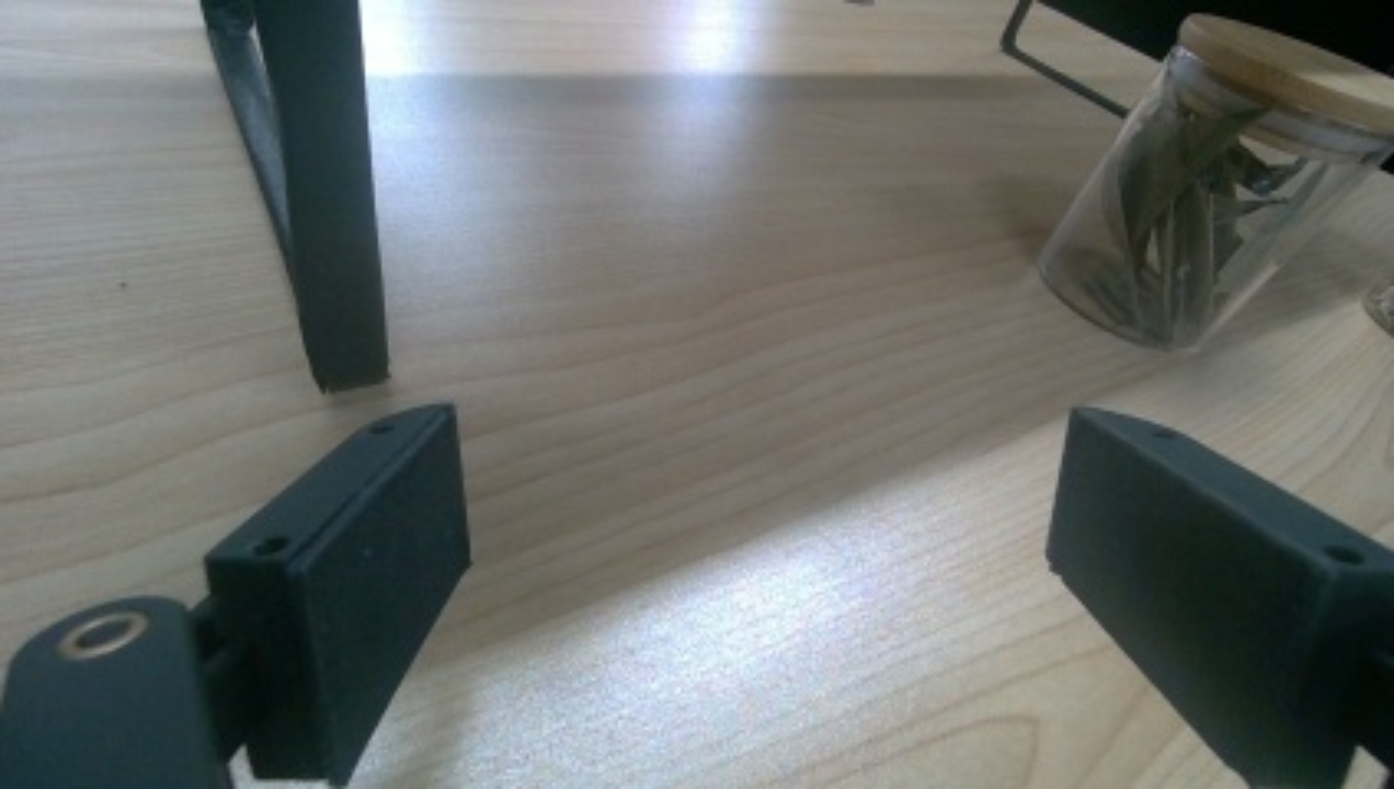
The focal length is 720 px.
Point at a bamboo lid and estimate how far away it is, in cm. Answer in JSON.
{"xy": [1300, 77], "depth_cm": 18.5}
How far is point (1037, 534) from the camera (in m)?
0.17
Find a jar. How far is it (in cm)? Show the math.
Position in the image: (1257, 136)
Edge pixels: (1126, 129), (1305, 239)
Span in the image = √((1305 − 1126)² + (239 − 129)²) = 210 px
Physical span ≈ 6.1 cm
Depth = focal length × physical span / span in the image = 720 × 6.1 / 210 = 20.9 cm
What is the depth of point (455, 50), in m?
0.29
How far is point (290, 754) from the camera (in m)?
0.06
